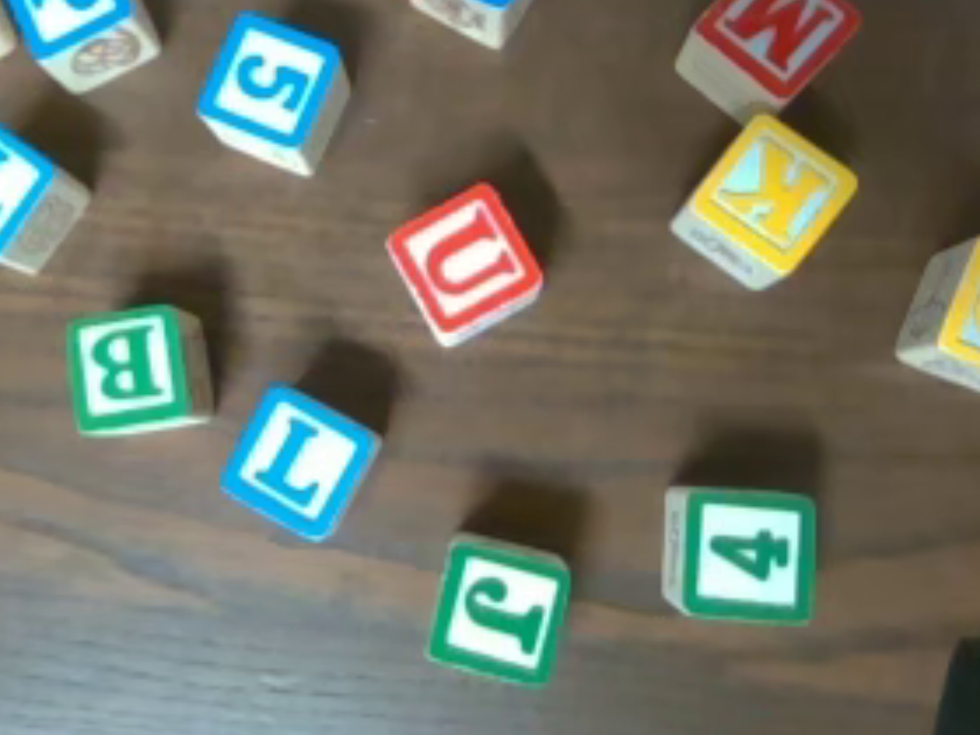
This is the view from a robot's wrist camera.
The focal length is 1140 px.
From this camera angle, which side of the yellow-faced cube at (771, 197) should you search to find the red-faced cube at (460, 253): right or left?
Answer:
left
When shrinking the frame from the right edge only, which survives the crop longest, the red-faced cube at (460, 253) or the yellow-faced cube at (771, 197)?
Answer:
the red-faced cube
